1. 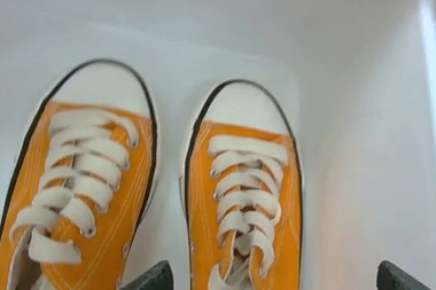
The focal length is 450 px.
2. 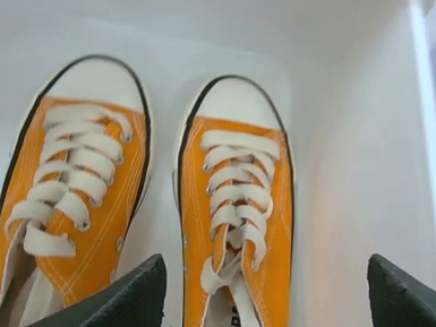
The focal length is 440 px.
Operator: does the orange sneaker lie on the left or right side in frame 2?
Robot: left
